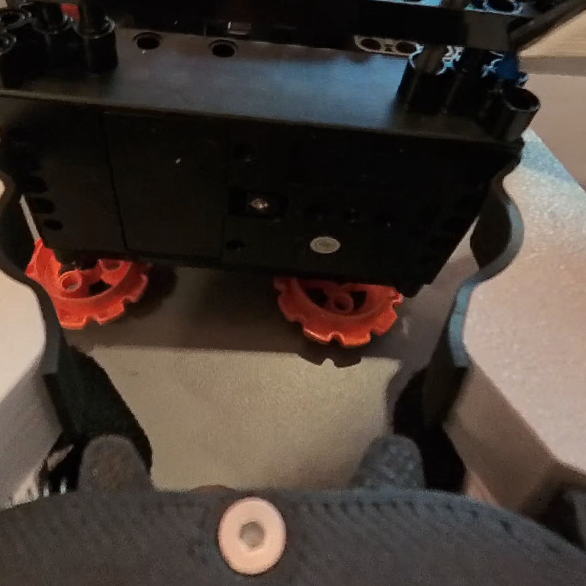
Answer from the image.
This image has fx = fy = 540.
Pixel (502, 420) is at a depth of 7.1 cm.
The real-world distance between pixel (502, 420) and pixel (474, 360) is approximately 0.7 cm.
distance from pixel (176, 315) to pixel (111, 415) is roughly 3.5 cm
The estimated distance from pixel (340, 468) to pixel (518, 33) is 12.8 cm.
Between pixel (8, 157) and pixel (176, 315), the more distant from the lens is pixel (176, 315).
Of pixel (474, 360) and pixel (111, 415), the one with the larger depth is pixel (111, 415).
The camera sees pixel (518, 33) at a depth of 8.6 cm.
